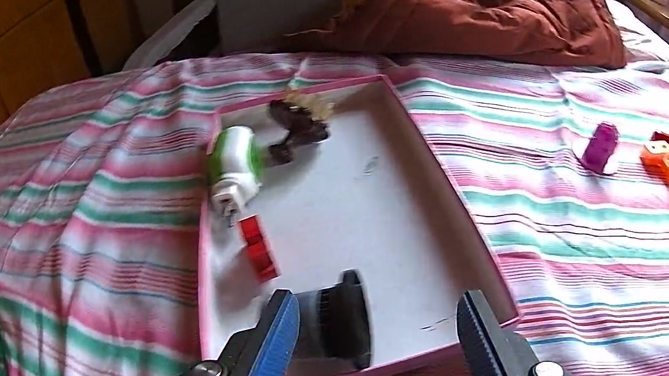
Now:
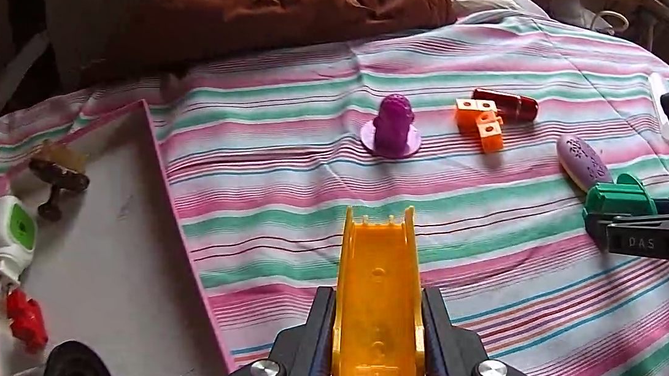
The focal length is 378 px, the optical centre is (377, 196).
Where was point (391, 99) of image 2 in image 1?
[606, 125]
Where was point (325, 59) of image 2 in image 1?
[532, 78]
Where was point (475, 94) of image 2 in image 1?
[654, 134]
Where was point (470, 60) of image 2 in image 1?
[646, 104]
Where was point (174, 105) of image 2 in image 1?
[401, 88]
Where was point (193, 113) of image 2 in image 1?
[427, 98]
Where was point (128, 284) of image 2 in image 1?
[384, 232]
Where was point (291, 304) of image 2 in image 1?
[545, 270]
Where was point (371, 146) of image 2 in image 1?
[583, 160]
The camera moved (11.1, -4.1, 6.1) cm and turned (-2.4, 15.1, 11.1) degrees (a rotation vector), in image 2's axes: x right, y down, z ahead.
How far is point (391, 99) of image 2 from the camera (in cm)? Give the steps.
Same point in image 1: (606, 125)
Lens distortion: too large to triangulate
Depth by eye ≈ 31.4 cm
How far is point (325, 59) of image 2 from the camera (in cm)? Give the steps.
Same point in image 1: (532, 78)
Lens distortion: too large to triangulate
Depth by eye ≈ 43.8 cm
